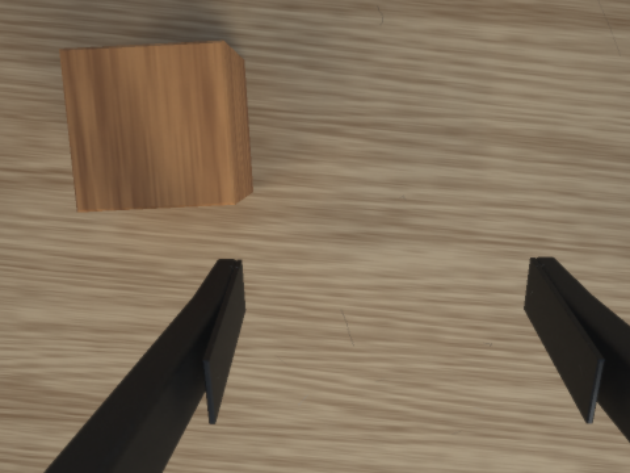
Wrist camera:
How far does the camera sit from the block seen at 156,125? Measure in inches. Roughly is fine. 5
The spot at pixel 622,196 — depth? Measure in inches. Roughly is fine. 6
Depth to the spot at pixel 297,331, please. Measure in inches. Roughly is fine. 7
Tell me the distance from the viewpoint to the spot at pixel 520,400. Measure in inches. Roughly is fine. 7
